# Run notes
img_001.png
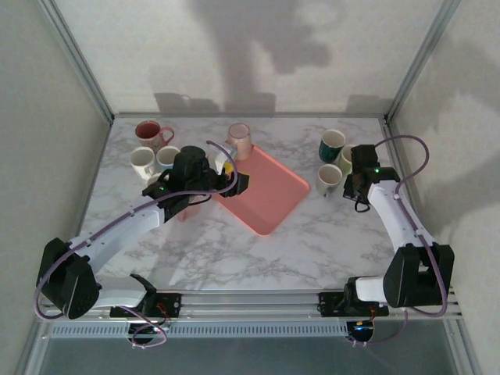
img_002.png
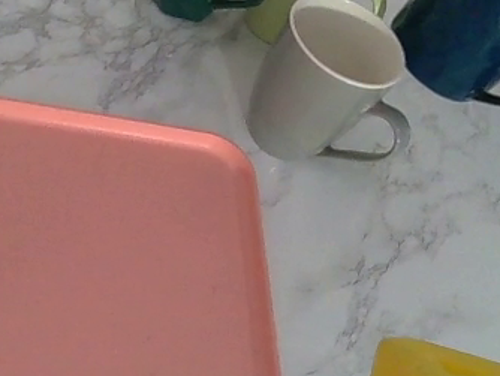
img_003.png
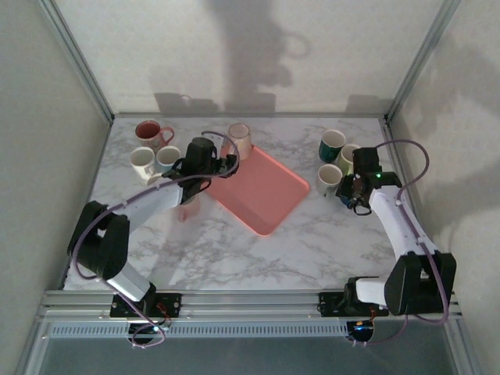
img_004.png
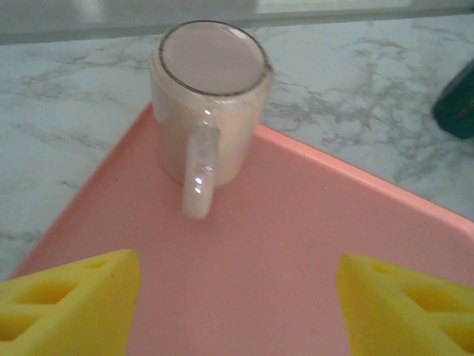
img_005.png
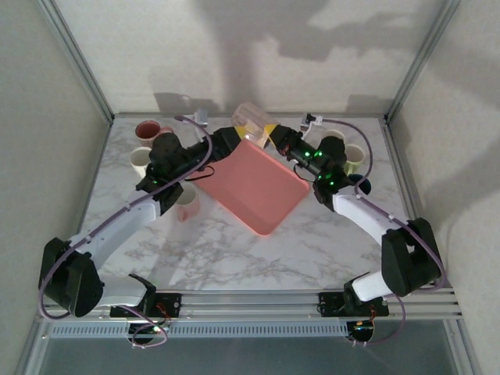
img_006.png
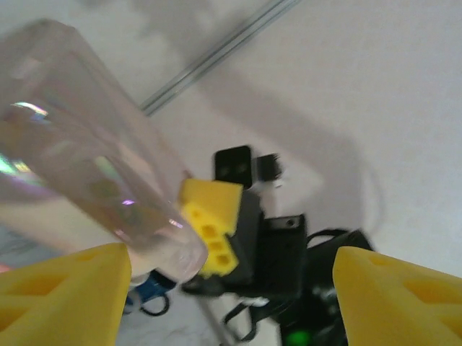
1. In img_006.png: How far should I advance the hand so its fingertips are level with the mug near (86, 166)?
Something like 0.8 inches.
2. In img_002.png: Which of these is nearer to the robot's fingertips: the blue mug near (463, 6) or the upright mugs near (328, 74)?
The closer one is the upright mugs.
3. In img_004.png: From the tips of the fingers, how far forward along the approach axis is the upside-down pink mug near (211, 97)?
About 4.2 inches.
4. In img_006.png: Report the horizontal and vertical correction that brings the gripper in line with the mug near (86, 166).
2.1 inches left and 1.0 inches up, then it's aligned.
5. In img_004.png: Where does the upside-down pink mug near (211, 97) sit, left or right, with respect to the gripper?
Should be left.
